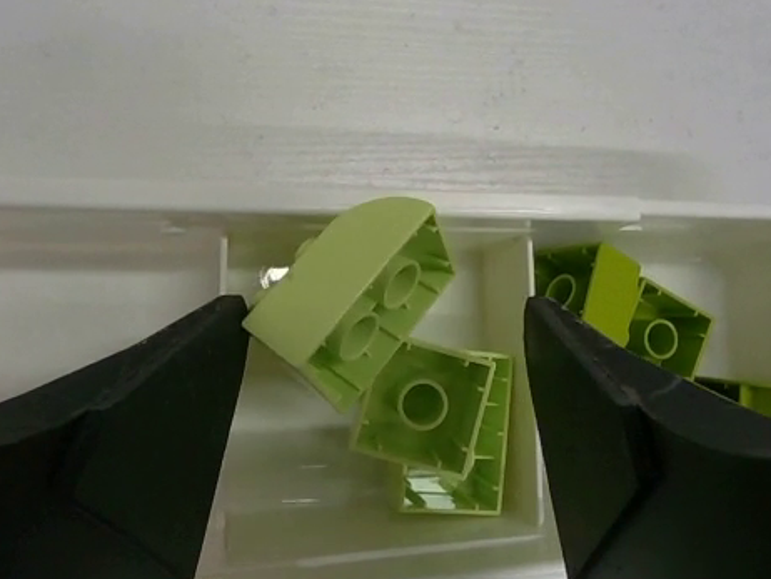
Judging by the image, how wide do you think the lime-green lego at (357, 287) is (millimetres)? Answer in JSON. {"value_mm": 43}
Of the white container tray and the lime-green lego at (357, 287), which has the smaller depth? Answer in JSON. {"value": "lime-green lego"}
